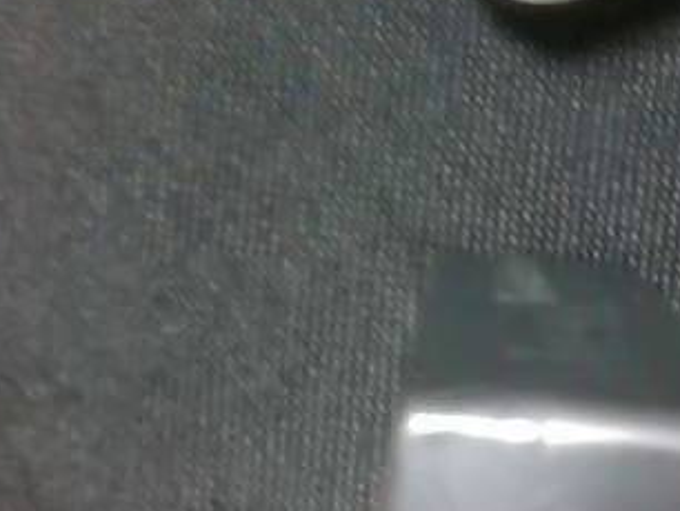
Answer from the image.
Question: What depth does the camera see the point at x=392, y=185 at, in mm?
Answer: 211 mm

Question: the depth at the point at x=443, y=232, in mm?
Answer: 211 mm

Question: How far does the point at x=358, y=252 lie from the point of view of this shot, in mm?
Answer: 213 mm

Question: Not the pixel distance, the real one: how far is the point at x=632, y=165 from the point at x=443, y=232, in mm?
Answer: 31 mm

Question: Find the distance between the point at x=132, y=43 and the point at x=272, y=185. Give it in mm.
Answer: 31 mm

